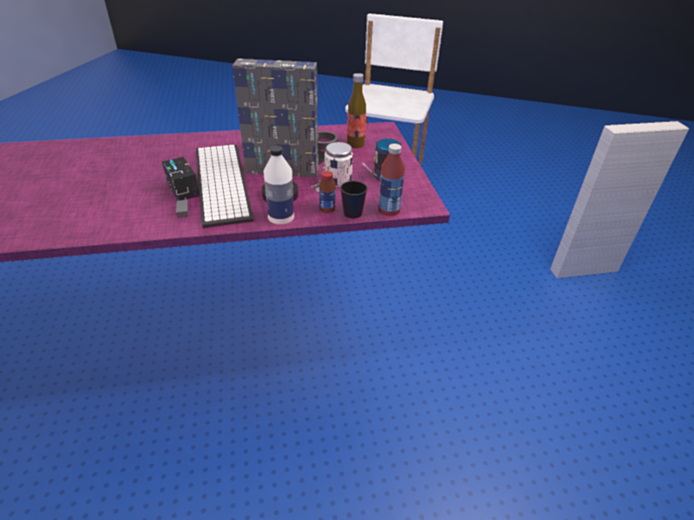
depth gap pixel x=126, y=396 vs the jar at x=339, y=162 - 0.39 m
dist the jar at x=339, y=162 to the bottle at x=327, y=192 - 0.13 m
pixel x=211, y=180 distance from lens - 1.41 m
